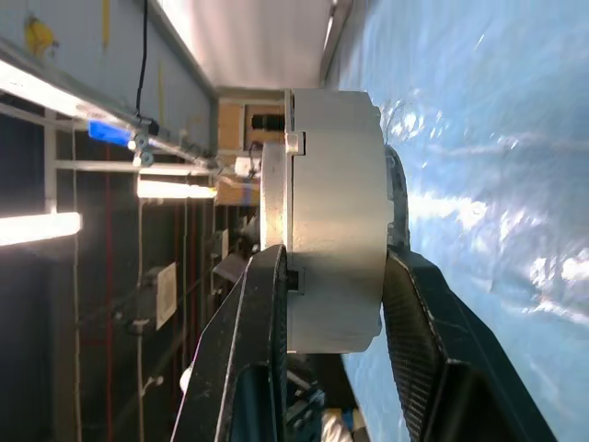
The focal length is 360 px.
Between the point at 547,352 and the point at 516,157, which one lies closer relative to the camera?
the point at 547,352

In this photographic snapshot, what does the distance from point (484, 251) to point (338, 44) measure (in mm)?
826

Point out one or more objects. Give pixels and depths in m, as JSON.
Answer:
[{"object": "assembly", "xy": [330, 221], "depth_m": 0.090}]

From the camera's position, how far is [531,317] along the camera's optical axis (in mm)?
155

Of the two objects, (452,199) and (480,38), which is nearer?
(480,38)

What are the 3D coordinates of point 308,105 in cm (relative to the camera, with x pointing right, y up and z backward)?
(0.5, 3.4, -10.5)

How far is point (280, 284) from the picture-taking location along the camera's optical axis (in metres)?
0.080

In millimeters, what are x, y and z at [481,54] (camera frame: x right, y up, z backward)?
(108, 95, -203)

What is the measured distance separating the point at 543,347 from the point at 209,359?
0.146 meters

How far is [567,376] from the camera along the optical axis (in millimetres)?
134

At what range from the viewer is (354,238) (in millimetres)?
90

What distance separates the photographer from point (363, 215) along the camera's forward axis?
0.090 metres

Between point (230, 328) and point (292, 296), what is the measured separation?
0.029 m

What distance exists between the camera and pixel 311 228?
0.089m

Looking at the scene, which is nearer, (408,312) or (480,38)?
(408,312)

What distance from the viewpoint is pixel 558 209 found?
0.469 feet

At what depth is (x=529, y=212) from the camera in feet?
0.522

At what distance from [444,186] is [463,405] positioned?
8.20 inches
